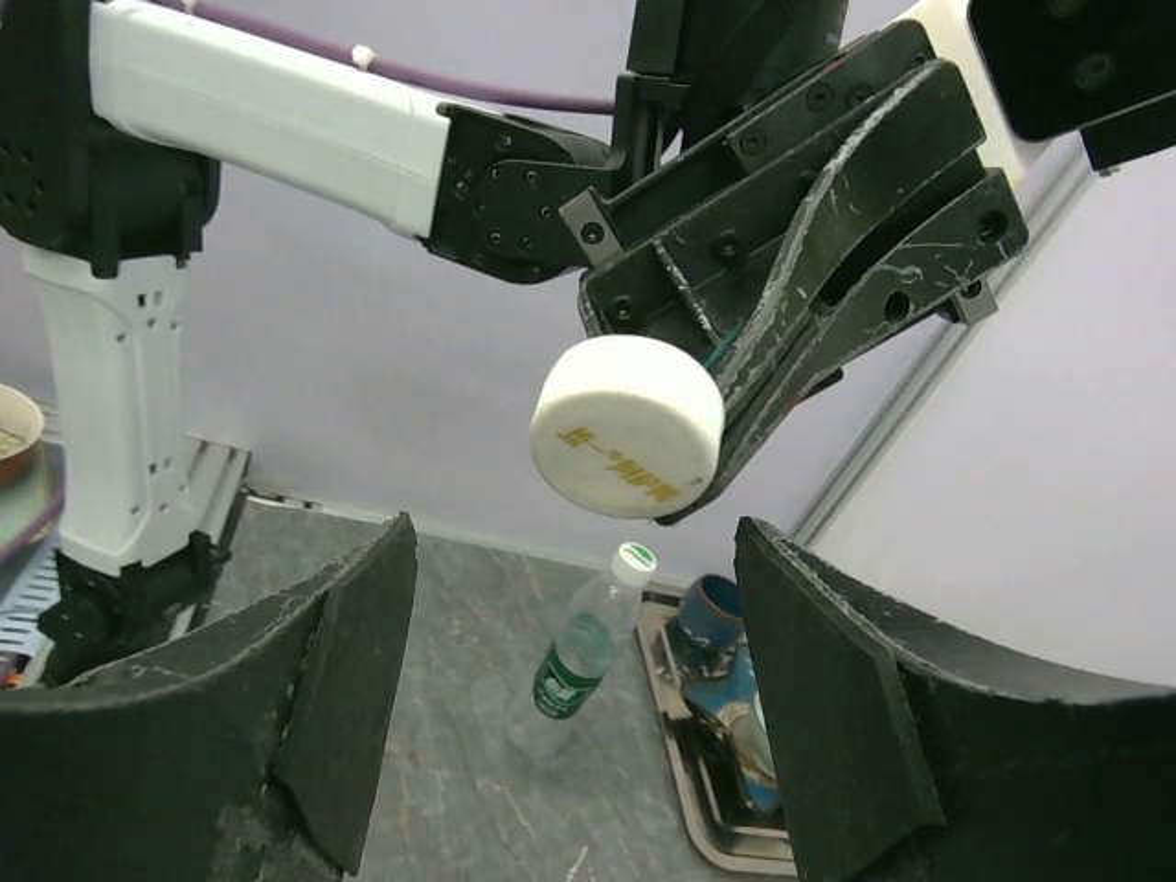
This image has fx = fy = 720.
If the two were slid sideways, each keeping its distance from the camera, until they overlapped in the picture, which of the held cap at [629, 440] or the dark blue cup would be on top?
the held cap
Suppose a cable pulls the dark blue cup and the held cap at [629, 440] toward the lens at the same speed. Does the dark blue cup arrive first?
no
